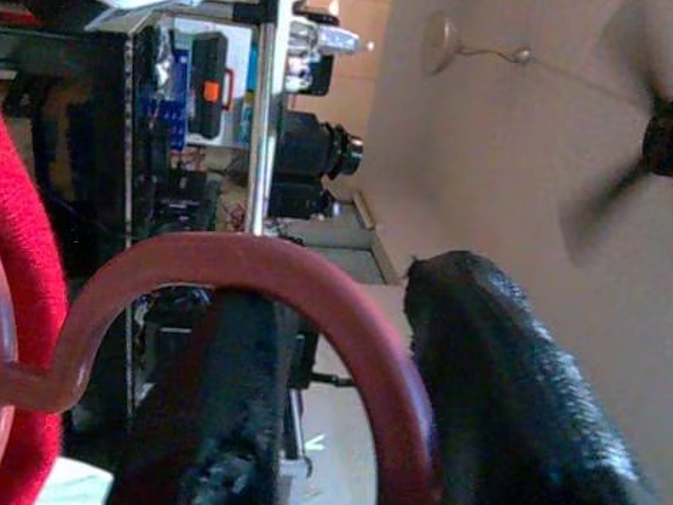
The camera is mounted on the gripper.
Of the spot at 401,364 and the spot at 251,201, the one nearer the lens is the spot at 401,364.
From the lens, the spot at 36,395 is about 106 mm away.
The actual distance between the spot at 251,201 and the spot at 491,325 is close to 659 mm.
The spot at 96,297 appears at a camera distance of 97 mm.
